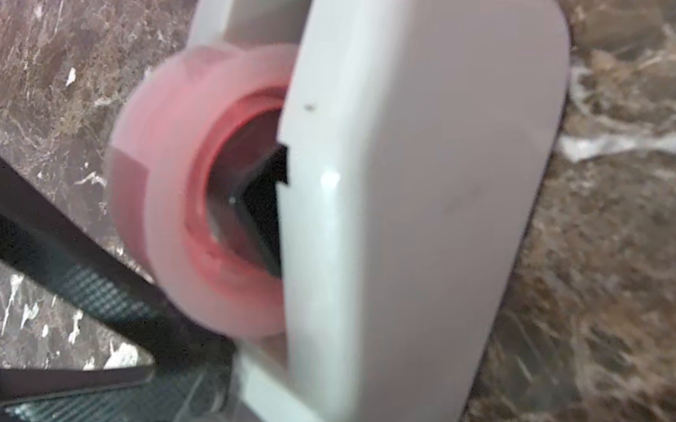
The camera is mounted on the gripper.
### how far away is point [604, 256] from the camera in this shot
Approximately 9.4 centimeters.

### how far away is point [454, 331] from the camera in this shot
Approximately 10.0 centimeters.

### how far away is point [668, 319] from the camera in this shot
Approximately 8.6 centimeters.

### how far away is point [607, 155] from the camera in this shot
Approximately 9.5 centimeters.

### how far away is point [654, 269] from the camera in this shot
Approximately 8.8 centimeters.

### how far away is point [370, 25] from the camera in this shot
Approximately 7.4 centimeters.

